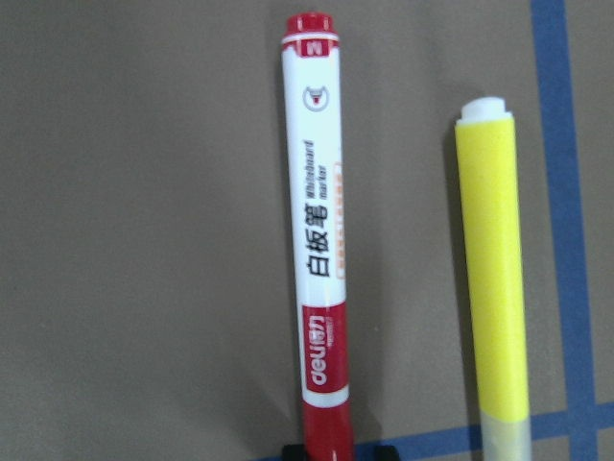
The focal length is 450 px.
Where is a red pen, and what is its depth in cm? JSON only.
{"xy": [310, 55], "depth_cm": 11.5}
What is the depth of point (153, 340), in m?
0.15
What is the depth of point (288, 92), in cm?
12.1
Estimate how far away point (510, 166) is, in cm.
12.5
